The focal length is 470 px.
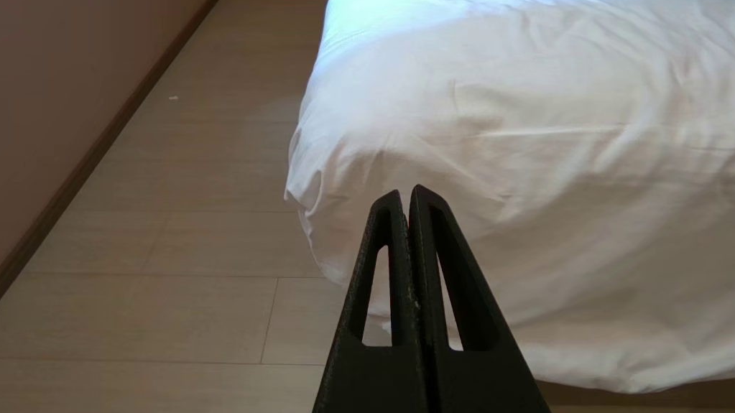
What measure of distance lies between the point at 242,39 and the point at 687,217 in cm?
172.2

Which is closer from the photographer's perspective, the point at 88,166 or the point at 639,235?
the point at 639,235

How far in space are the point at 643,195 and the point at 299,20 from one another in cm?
176.0

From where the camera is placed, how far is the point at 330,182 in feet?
1.271

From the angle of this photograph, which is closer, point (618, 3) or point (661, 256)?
point (661, 256)

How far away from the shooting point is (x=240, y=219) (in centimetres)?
108.0

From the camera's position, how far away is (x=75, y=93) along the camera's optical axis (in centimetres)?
120.3

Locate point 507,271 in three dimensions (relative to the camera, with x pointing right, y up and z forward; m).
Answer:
(0.129, -0.060, 0.428)

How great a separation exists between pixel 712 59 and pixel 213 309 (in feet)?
2.779

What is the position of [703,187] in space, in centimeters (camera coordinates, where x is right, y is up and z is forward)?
(26.5, 1.5, 36.8)

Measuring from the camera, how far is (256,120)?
1.373 m

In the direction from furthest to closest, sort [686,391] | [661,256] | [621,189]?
[686,391] > [661,256] > [621,189]

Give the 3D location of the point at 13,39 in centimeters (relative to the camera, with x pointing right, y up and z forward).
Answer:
(-76.9, 36.3, 101.4)

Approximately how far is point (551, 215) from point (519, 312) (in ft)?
0.371

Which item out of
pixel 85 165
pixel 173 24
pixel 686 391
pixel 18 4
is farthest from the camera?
pixel 173 24

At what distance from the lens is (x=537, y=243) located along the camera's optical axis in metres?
0.408

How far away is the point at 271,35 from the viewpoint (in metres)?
1.809

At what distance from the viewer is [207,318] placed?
893mm

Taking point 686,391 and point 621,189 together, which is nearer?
point 621,189

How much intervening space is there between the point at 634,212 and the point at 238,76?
1426 millimetres

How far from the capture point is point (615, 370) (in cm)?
47.3

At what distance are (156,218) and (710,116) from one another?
3.488 feet

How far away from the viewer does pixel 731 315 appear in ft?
1.503
